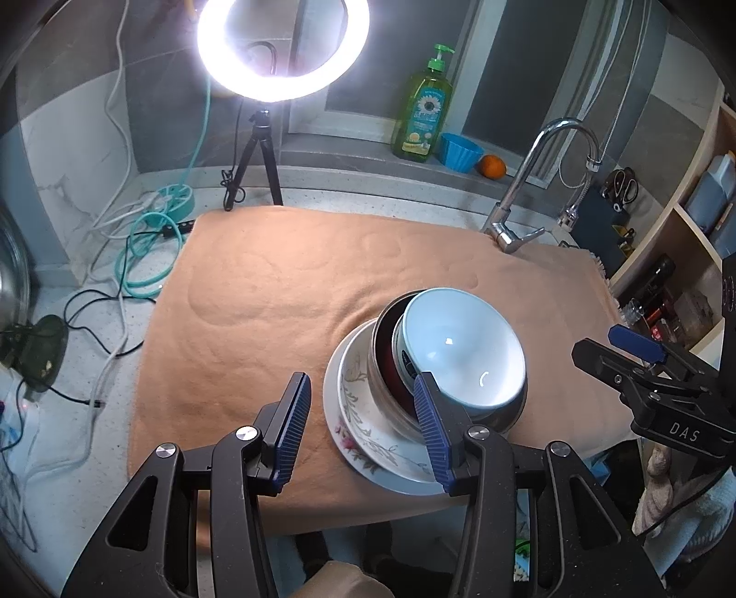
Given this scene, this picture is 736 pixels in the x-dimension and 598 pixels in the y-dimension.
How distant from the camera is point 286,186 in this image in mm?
542

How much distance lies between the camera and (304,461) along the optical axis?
230mm

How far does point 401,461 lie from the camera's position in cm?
21.1

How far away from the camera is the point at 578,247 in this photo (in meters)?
0.582

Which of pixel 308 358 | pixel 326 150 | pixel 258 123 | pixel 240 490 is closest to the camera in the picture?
pixel 240 490

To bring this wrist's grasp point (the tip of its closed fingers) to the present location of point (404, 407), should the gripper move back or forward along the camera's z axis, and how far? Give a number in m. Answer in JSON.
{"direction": "forward", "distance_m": 0.049}

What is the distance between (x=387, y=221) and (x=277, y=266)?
212mm

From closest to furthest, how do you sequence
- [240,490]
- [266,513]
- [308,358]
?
1. [240,490]
2. [266,513]
3. [308,358]

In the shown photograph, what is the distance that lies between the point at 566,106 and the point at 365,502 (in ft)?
3.305

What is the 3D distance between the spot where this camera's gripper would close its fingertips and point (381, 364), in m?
0.066

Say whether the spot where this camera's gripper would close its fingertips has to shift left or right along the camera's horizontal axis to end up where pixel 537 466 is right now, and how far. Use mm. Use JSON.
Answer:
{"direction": "right", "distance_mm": 52}

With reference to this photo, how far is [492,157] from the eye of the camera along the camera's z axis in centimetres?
56.7

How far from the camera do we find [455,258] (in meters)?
0.449

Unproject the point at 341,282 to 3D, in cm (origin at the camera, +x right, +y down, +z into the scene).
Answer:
(-2.9, -2.9, 36.8)

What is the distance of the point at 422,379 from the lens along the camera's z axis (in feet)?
0.364

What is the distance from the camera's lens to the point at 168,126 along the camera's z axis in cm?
38.3

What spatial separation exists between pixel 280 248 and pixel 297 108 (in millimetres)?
382

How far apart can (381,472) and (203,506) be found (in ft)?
0.567

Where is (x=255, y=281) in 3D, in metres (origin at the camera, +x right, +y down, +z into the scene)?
(-0.138, -0.029, 0.342)

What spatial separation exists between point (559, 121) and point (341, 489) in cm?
60.8

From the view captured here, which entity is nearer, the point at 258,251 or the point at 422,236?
the point at 258,251

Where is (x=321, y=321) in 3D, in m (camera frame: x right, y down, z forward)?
(-0.048, 0.020, 0.326)

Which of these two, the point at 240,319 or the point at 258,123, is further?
the point at 258,123

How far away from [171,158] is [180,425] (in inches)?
21.13

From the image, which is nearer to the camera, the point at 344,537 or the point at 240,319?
the point at 240,319

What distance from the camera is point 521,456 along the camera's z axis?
6.8cm

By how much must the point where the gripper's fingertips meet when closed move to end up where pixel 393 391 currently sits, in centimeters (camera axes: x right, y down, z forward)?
(2.0, 2.4, 5.4)
